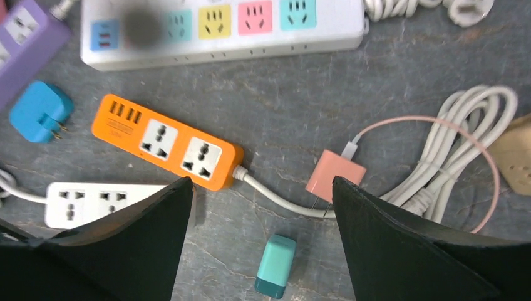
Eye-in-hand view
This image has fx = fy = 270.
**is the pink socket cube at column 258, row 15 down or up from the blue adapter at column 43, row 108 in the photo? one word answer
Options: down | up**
up

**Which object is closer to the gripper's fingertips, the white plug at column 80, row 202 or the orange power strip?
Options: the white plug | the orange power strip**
the orange power strip

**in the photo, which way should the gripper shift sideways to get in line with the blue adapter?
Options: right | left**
left

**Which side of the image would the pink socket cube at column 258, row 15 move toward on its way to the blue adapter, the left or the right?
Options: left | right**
left

